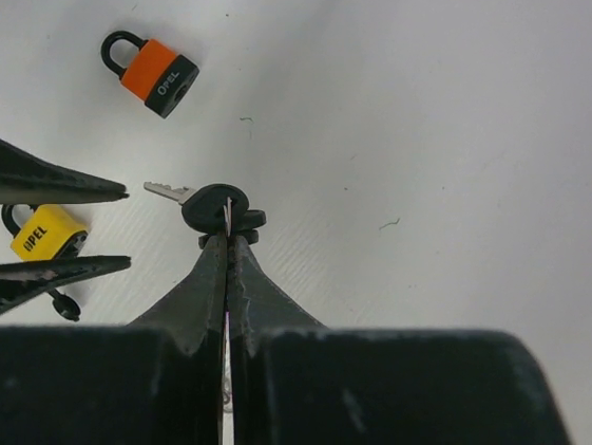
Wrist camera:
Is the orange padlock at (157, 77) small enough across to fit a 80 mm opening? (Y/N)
Y
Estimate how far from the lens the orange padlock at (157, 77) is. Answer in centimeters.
33.0 cm
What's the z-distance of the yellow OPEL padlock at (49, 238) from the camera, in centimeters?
32.9 cm
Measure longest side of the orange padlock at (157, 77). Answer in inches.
2.9 in
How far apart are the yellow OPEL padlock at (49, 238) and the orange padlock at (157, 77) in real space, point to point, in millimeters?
140 mm
